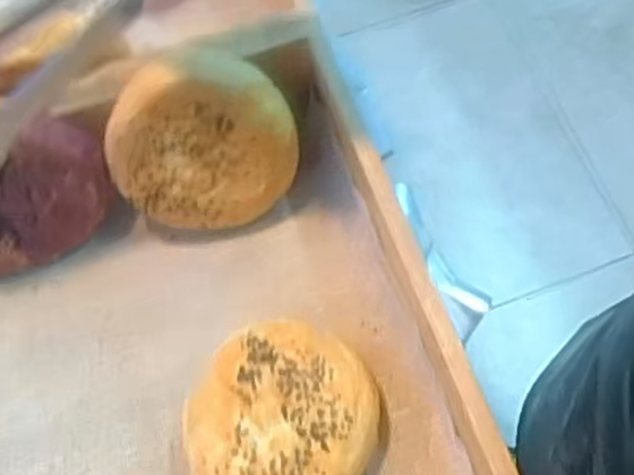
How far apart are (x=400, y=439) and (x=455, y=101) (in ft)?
3.559

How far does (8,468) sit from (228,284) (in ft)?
0.573

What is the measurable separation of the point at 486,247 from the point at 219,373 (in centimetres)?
96.0

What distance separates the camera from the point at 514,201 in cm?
143.3

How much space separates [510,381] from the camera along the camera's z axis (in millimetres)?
1358

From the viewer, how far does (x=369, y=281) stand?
56.3cm

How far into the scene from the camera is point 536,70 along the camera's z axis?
1.519m

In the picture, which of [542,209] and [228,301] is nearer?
[228,301]

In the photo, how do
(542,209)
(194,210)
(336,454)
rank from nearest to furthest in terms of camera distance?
(336,454)
(194,210)
(542,209)

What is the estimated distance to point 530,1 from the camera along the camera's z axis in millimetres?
1645

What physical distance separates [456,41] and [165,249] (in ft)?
3.788

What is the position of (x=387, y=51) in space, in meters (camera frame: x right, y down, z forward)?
(0.132, -0.336, 1.576)

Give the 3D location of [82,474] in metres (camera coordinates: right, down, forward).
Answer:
(-0.142, 0.145, 0.528)

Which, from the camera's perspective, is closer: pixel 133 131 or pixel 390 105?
pixel 133 131

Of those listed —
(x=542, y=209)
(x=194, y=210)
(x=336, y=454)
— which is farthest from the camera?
(x=542, y=209)

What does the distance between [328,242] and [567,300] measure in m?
0.911

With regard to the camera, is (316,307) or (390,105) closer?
(316,307)

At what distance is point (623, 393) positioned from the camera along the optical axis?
0.585 m

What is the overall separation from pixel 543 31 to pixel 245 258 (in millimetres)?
1235

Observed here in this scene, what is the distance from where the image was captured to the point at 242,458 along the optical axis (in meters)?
0.487

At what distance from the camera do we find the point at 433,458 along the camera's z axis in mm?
510

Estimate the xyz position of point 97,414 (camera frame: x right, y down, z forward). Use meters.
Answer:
(-0.135, 0.111, 0.544)

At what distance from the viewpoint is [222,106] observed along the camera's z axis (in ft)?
1.735
